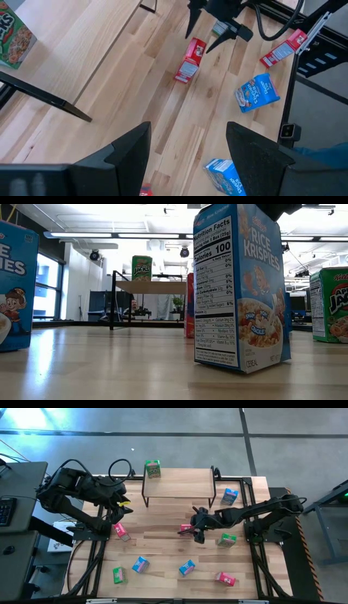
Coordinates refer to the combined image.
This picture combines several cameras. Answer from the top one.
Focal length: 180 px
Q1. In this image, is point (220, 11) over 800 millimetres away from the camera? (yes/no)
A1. no

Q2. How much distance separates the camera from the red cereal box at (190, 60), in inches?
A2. Looking through the camera, the red cereal box at (190, 60) is about 16.5 inches away.

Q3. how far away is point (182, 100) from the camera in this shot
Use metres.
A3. Seen from the camera, point (182, 100) lies at a depth of 0.523 metres.

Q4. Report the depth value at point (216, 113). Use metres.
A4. Along the camera's viewing axis, point (216, 113) is 0.531 metres out.

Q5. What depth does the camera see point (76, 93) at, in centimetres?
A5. Looking through the camera, point (76, 93) is about 32.8 centimetres away.

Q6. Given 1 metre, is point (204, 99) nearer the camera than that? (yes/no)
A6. yes

